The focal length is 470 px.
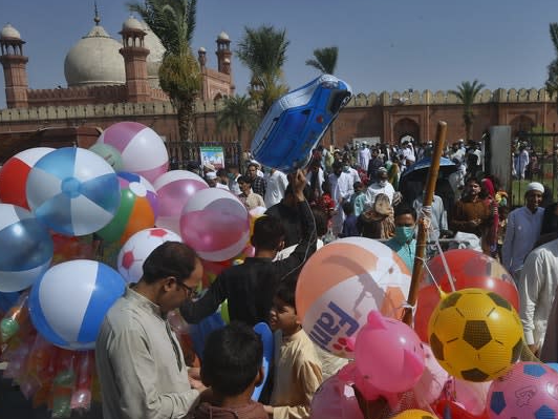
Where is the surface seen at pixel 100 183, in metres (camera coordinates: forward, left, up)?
(2.96, 1.14, 0.17)

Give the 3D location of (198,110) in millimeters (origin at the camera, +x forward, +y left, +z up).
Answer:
(29950, 5143, 6310)

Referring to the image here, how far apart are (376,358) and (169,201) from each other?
8.62 ft

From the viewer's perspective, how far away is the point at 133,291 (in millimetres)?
1952

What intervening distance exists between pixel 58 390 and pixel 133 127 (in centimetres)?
225

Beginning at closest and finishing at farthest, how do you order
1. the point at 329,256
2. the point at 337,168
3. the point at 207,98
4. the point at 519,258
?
the point at 329,256
the point at 519,258
the point at 337,168
the point at 207,98

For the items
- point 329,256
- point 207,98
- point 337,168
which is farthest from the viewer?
point 207,98

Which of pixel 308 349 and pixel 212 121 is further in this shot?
pixel 212 121

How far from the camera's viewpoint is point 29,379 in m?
2.89

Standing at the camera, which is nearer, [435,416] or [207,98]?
[435,416]

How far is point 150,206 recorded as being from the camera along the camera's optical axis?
357 cm

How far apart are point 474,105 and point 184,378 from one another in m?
32.5

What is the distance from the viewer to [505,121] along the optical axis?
1202 inches

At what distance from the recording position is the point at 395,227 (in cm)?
401

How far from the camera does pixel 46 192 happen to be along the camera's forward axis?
2851 mm

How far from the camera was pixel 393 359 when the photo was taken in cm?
159

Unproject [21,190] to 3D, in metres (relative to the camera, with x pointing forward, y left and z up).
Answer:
(3.24, 1.80, 0.13)

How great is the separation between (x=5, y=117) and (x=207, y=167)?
953 inches

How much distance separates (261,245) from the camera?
2872 mm

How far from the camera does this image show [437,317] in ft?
5.38

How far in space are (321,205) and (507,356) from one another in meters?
4.70

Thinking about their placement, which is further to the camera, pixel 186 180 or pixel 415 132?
pixel 415 132

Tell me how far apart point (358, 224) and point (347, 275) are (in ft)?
11.8
